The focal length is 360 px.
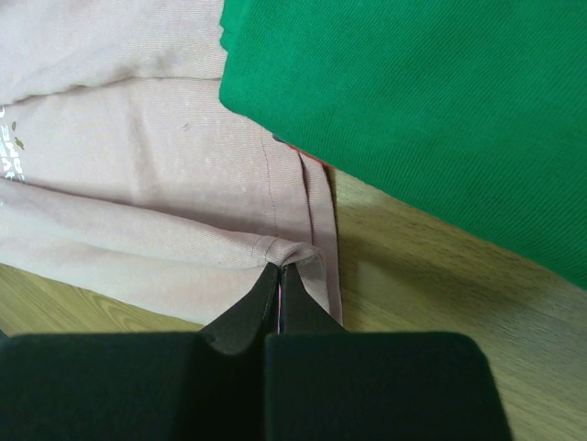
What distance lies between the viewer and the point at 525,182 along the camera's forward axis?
0.229ft

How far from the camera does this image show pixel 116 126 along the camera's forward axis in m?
0.223

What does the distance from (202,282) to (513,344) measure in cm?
16.2

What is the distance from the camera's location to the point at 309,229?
0.555 feet

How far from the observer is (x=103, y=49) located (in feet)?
0.663

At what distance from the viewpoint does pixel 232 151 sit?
0.182 metres

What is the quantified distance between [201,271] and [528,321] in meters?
0.165

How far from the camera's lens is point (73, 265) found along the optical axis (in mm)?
288

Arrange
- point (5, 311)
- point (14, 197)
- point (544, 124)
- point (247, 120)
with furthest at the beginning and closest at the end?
point (5, 311) > point (14, 197) > point (247, 120) > point (544, 124)

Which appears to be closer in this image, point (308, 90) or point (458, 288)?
point (308, 90)

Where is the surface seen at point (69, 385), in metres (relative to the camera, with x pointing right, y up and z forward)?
(-0.020, -0.014, 0.031)

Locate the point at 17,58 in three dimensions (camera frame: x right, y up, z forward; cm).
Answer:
(-19.9, 11.7, 25.5)

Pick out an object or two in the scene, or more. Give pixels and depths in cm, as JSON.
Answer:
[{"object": "pink hem", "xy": [183, 184], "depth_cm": 20.7}, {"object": "pink cloth", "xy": [220, 156], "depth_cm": 18.7}]

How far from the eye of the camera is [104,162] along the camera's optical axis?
0.789 feet

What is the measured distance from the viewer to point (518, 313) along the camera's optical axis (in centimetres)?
13.5

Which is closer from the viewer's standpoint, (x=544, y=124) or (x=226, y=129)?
(x=544, y=124)

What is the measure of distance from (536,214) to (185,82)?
170 millimetres

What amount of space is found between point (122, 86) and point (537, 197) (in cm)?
21.8
